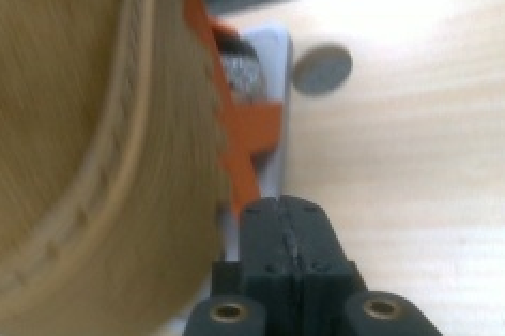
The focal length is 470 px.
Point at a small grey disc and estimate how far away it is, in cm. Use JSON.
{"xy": [317, 67], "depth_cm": 36.3}
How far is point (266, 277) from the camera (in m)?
0.084
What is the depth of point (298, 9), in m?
0.390
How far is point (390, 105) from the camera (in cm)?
32.6
